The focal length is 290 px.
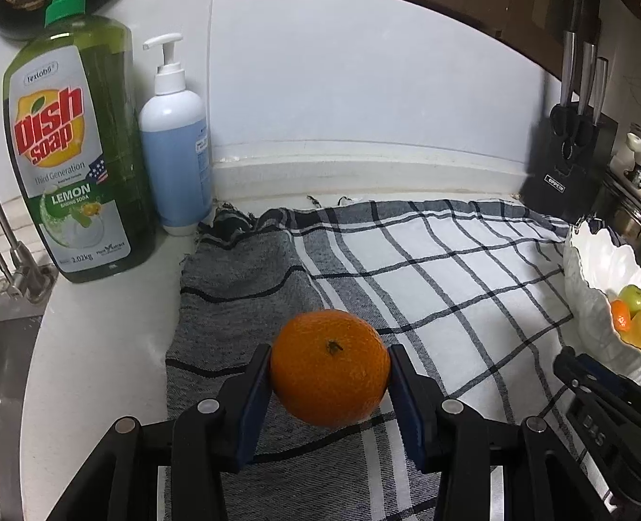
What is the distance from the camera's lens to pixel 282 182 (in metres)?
0.325

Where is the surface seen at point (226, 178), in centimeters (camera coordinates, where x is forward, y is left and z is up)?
(30.1, 10.2, 9.0)

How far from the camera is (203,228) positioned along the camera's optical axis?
0.843ft

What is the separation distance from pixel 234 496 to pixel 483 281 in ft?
0.903

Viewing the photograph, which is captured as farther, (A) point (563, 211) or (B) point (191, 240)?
(A) point (563, 211)

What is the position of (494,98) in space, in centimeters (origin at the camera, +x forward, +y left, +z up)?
(32.6, -25.0, 24.1)

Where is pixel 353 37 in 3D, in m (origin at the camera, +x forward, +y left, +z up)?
(0.243, -0.032, 0.235)

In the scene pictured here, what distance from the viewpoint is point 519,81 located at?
1.013 ft

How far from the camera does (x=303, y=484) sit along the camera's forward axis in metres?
0.123

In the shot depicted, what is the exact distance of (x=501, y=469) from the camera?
0.410ft

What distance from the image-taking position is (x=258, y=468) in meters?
0.126

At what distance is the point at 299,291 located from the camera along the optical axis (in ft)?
0.702

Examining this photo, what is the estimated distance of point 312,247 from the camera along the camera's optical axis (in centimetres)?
26.8

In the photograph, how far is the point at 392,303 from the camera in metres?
0.228

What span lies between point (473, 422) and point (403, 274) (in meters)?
0.199

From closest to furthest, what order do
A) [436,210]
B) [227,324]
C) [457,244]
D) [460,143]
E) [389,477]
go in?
[389,477] → [227,324] → [457,244] → [436,210] → [460,143]

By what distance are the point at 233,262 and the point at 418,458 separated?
0.199 meters

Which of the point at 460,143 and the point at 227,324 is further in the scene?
the point at 460,143

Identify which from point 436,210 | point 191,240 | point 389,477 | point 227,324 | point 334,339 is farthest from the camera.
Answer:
point 436,210

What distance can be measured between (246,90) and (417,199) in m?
0.240

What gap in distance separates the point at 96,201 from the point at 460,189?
17.81 inches

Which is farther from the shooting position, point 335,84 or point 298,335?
point 335,84

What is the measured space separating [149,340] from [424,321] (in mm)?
210
